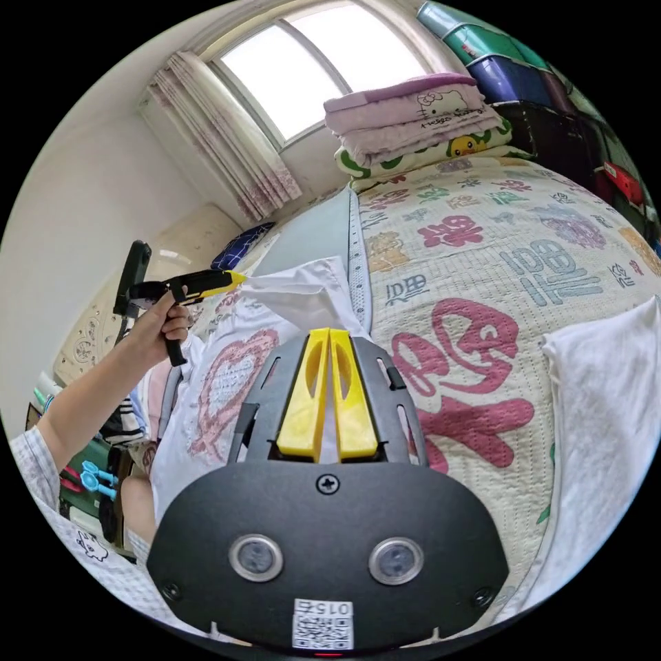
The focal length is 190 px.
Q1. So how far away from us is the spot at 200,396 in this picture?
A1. Roughly 47.1 cm.

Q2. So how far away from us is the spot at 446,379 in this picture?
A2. Roughly 22.8 cm.

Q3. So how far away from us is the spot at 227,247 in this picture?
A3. Roughly 171.4 cm.

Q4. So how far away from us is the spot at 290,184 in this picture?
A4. Roughly 149.5 cm.

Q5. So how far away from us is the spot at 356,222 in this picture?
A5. Roughly 68.2 cm.

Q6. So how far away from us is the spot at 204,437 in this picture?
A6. Roughly 36.1 cm.

